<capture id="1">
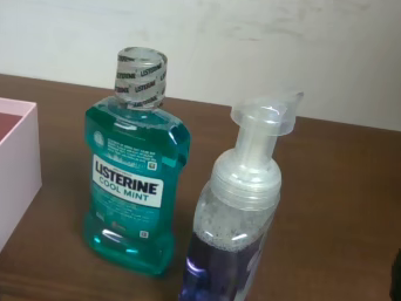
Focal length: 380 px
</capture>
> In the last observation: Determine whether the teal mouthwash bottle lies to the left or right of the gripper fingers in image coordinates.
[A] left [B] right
A
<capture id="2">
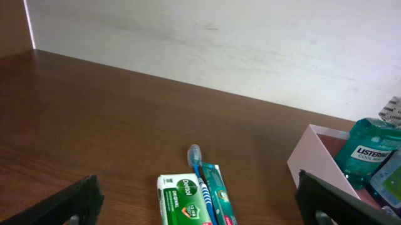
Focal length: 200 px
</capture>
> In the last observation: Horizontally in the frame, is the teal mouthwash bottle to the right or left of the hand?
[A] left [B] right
B
